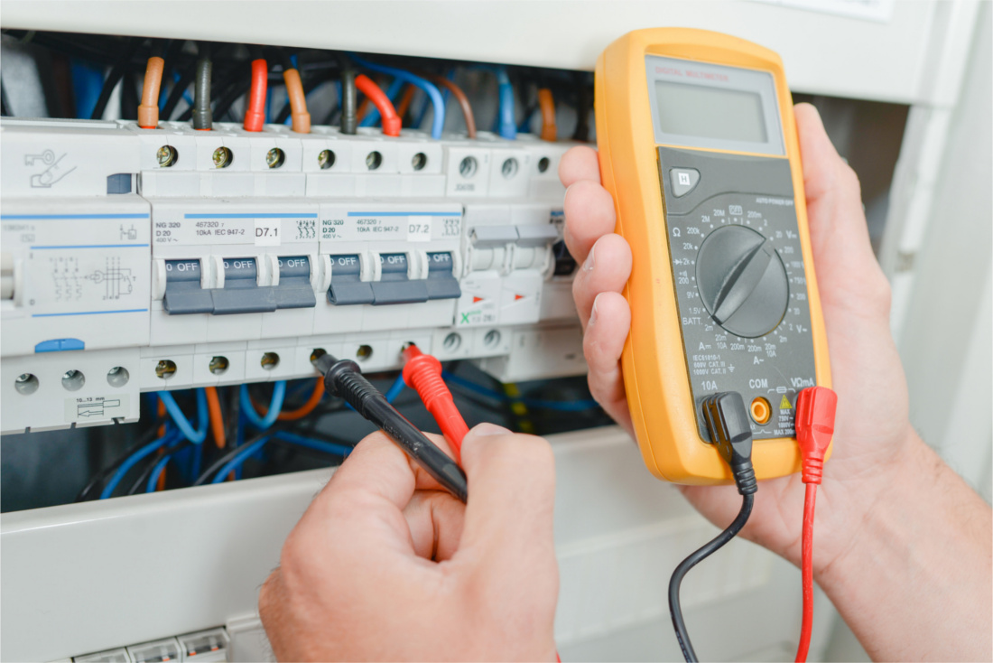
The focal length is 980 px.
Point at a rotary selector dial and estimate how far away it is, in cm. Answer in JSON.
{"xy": [742, 281], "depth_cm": 38.4}
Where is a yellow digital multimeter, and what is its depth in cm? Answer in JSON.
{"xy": [711, 243], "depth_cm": 38.3}
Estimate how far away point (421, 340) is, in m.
0.41
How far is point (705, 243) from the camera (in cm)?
38.1
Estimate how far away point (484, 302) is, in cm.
40.1
